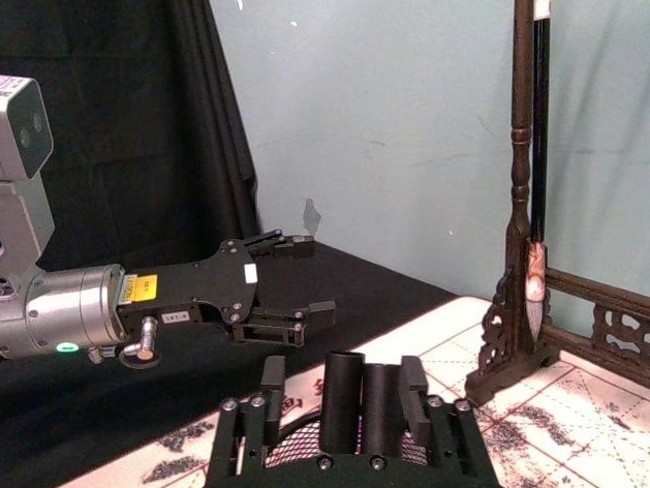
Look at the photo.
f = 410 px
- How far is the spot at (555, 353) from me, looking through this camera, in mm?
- 360 mm
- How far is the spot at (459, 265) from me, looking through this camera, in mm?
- 511 mm
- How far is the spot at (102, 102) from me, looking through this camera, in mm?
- 790 mm
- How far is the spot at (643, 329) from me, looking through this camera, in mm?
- 249 mm
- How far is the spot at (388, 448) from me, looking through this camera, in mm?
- 180 mm
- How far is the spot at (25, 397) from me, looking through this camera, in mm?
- 436 mm
